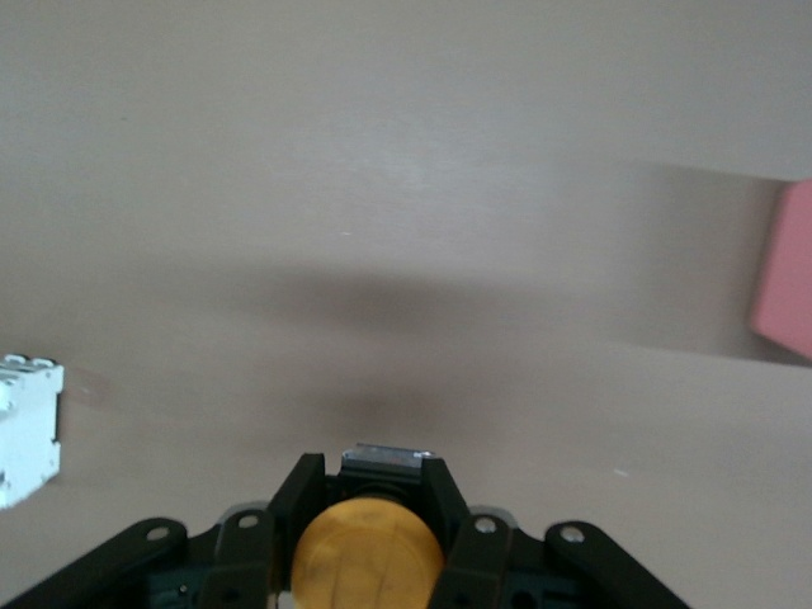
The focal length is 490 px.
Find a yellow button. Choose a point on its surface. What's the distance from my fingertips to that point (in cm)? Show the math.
Where the fingertips would meet: at (376, 485), depth ≈ 16.4 cm
Yellow button: at (368, 555), depth ≈ 11.9 cm
Ahead = object depth - fingertip depth = 11.9 - 16.4 = -4.5 cm
Right of the fingertips ≈ 0.1 cm
Down from the fingertips ≈ 0.1 cm
Distance = √(ahead² + right² + down²) = √((-4.5)² + 0.1² + 0.1²) = 4.5 cm
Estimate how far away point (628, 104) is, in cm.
28.7
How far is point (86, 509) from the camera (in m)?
0.32
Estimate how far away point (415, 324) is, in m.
0.30
